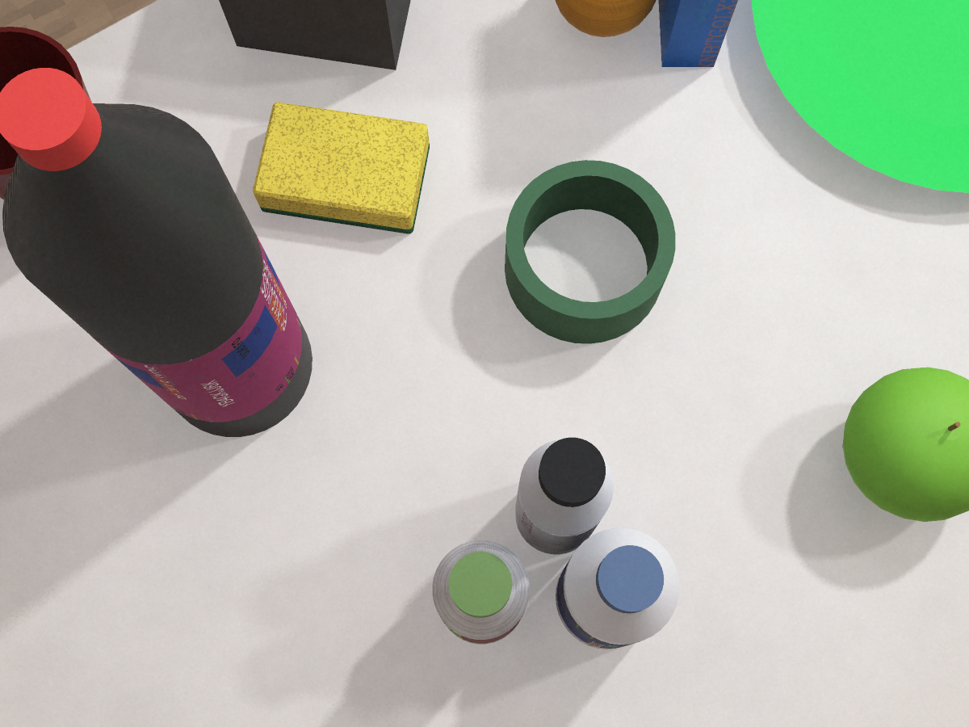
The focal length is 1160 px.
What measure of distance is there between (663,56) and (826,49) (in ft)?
0.339

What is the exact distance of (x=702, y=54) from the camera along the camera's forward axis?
28.18 inches

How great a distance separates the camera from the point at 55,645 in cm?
63.6

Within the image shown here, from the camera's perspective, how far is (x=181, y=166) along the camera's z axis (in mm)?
435

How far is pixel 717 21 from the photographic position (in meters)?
0.680

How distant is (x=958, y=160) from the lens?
0.698m

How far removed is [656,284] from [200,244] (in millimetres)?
283

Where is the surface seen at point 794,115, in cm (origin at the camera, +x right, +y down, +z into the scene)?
(19.3, -15.4, 72.2)

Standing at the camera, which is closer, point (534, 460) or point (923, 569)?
point (534, 460)

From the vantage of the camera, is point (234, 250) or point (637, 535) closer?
point (234, 250)

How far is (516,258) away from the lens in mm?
645

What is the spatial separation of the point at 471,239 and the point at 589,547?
0.730 feet

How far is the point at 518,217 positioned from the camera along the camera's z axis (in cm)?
65.2

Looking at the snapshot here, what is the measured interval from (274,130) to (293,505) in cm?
22.2

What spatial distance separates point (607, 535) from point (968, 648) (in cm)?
22.9

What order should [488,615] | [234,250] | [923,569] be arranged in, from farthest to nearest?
[923,569], [488,615], [234,250]

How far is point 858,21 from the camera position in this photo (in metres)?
0.735

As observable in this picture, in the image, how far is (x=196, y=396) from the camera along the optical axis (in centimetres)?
57.3

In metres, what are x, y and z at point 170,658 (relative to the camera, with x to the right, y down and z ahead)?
(-0.172, 0.162, 0.634)

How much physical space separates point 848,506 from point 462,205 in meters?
0.287

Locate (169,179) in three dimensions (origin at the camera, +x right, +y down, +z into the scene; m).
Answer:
(-0.116, -0.068, 0.428)

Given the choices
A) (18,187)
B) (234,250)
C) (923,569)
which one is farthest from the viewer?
(923,569)
